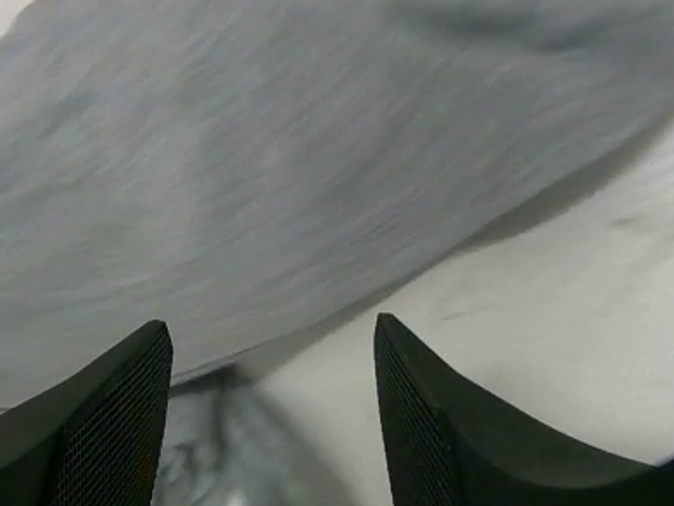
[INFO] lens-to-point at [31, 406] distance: 0.095 m
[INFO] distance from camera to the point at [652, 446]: 0.172 m
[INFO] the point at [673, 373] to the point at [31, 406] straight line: 0.147 m
